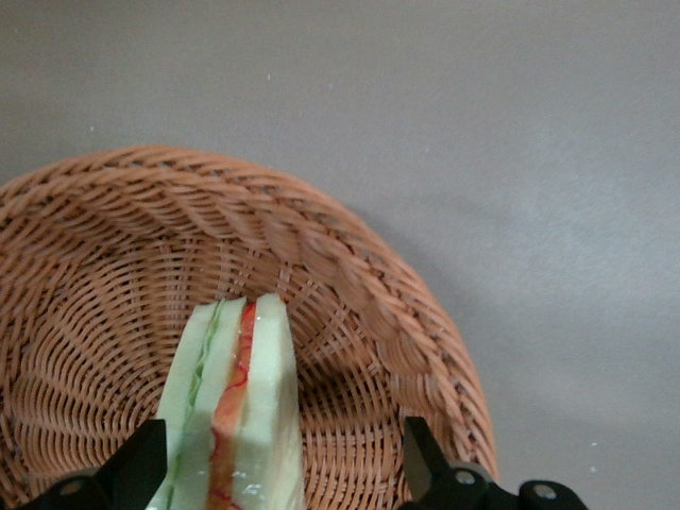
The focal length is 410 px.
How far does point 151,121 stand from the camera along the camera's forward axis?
0.735 ft

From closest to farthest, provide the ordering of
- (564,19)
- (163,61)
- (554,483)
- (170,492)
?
(554,483)
(170,492)
(564,19)
(163,61)

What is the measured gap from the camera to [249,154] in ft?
0.721

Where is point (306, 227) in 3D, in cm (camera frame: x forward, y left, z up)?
(16.1, 1.4, 1.3)

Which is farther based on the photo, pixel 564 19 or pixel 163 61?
pixel 163 61

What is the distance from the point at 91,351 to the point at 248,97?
0.519 feet

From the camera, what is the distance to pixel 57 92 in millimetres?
228

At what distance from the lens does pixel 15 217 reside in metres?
0.178

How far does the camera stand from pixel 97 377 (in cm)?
21.7

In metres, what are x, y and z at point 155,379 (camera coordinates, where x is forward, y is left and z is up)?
(0.214, 0.098, -0.062)

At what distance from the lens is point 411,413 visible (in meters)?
0.196

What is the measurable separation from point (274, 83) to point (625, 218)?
0.628 feet

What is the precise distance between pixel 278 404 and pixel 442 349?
66mm

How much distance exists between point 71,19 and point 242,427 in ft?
0.775

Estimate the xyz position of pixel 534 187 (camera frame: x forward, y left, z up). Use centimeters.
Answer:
(20.7, -9.7, 3.7)

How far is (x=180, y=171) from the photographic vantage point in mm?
167

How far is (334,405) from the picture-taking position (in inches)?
8.15

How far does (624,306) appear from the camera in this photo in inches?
8.13

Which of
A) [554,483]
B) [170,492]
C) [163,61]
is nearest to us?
[554,483]

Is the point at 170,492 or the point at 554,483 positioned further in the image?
the point at 170,492

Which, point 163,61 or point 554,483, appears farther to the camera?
point 163,61

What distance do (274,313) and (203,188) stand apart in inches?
2.31

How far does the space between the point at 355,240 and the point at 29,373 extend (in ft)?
0.662
